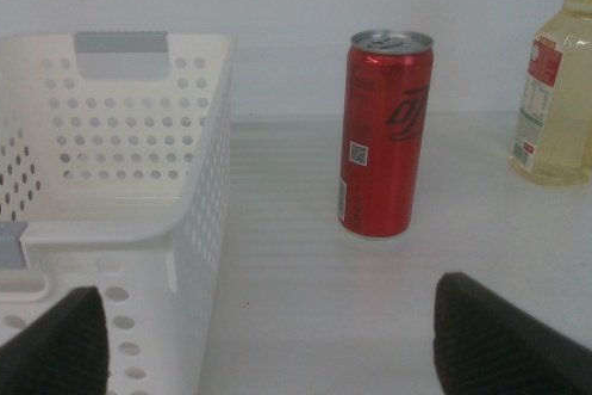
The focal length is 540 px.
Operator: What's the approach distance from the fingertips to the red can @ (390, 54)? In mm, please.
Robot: 235
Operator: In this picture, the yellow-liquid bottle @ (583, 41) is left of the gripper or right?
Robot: right
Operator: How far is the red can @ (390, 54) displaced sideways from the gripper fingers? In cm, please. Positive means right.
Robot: 7.7
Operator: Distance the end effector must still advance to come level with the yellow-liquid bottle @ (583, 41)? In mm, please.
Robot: 334
